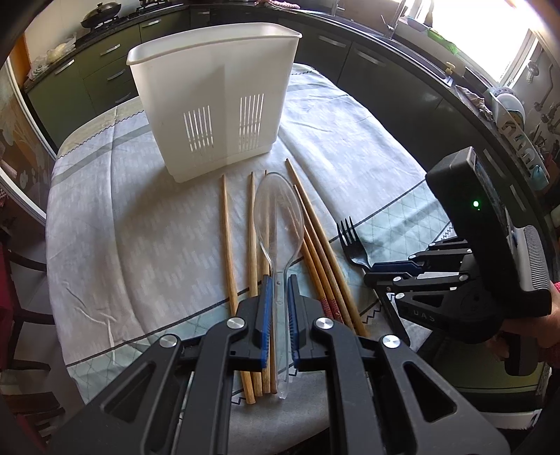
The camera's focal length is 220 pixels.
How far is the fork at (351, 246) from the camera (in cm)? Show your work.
True span ≈ 6.0 cm
Opposite edges: (340, 220), (362, 269)
Span in the image = √((362 - 340)² + (269 - 220)²) = 54 px
Depth = focal length × true span / span in the image = 220 × 6.0 / 54 = 24.4 cm
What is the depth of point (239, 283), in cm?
19.8
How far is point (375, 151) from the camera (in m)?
0.31
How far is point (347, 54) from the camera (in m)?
0.62
